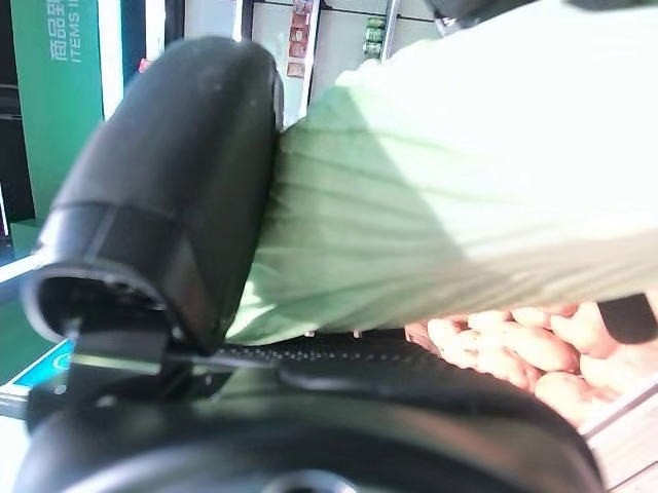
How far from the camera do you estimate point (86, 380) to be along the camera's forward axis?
0.051m

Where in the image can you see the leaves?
(463, 204)

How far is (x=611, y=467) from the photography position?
302 millimetres
